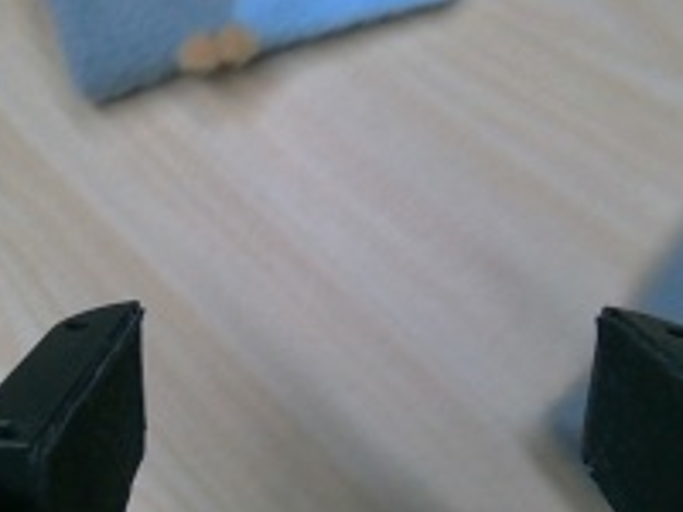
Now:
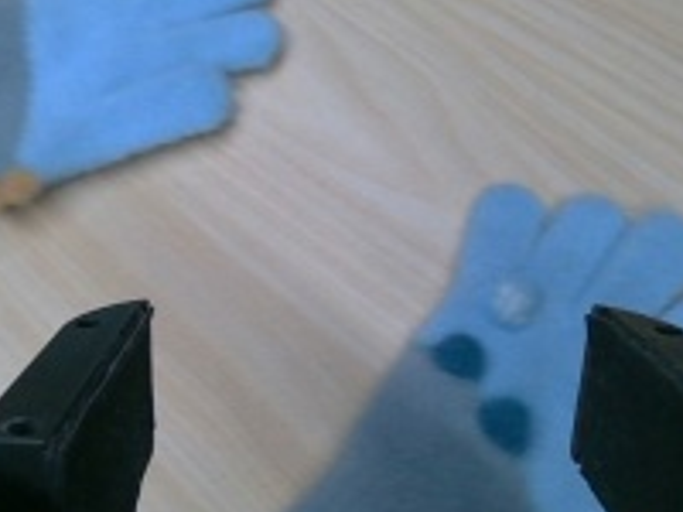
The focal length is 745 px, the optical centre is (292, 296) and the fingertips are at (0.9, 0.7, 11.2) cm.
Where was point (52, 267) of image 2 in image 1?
[265, 137]
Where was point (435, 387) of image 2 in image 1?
out of view
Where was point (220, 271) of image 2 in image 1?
[458, 145]
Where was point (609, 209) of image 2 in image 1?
out of view
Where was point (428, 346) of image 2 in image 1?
out of view
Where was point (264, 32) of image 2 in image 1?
out of view
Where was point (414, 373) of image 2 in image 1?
out of view
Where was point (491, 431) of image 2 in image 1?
out of view
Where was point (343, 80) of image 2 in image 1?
out of view
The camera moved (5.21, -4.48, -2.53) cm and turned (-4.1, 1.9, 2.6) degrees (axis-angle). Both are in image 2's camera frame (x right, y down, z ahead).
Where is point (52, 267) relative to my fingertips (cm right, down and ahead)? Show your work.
Match in image 1: (265, 137)
Lens distortion: small
With the camera's turn undone = (265, 137) rotated by (4.1, -1.9, -2.6) degrees = (231, 82)
Parallax in y = 82 - 267 = -185 px
Pixels from centre = 82 - 296 = -214 px
Depth = (focal length * move down - pixels from centre * move ahead) / parallax = (745 * (-4.48) - (-214) * (-2.53)) / (-185) = (-3337.6 - 541.42) / (-185) = -3879.02 / (-185) = 21.0 cm
Right of the camera = (x - centre x) * depth / focal length = (52 - 292) * 21.0 / 745 = -6.8 cm
Down from the camera = (y - centre y) * depth / focal length = (267 - 296) * 21.0 / 745 = -0.8 cm
From the fingertips = (right, down, depth) - fingertips = (-6.8, -0.8, 21.0) - (0.9, 0.7, 11.2) = (-7.7, -1.5, 9.8) cm
Would closing now pinch that exact spot? no
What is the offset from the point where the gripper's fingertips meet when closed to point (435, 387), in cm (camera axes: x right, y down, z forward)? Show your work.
Match in image 1: out of view, so can't triangulate
Depth ≈ 17.7 cm
Right of the camera = (x - centre x) * depth / focal length = (435 - 292) * 17.7 / 745 = 3.4 cm
Down from the camera = (y - centre y) * depth / focal length = (387 - 296) * 17.7 / 745 = 2.2 cm
From the fingertips = (right, down, depth) - fingertips = (3.4, 2.2, 17.7) - (0.9, 0.7, 11.2) = (2.5, 1.5, 6.5) cm
Would closing now pinch that exact spot? no
